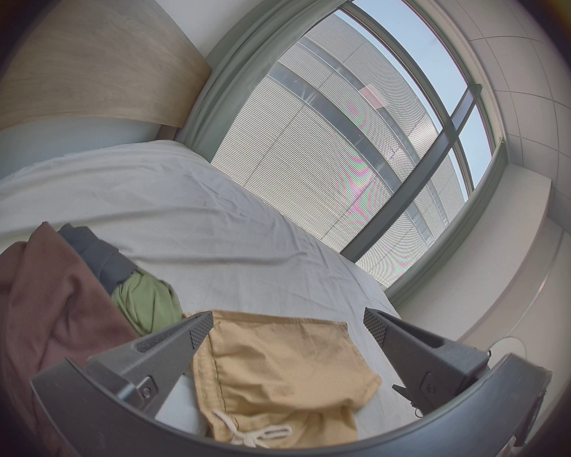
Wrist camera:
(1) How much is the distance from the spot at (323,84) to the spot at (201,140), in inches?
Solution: 34.3 inches
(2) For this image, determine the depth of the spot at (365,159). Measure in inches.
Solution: 43.2 inches
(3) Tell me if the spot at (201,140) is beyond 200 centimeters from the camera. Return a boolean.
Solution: False
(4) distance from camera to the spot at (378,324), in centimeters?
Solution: 7.2 centimeters
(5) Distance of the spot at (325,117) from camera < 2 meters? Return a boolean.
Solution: True
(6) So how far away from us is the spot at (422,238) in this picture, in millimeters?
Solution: 1381 millimeters
